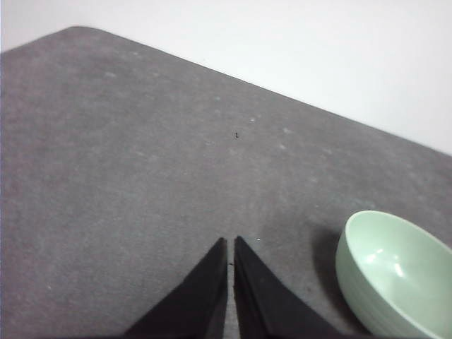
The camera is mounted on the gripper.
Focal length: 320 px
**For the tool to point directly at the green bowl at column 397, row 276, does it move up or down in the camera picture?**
Nudge it down.

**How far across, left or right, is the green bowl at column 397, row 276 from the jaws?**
Something like 16.3 cm right.

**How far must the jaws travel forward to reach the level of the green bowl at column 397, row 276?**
Around 15.7 cm forward.

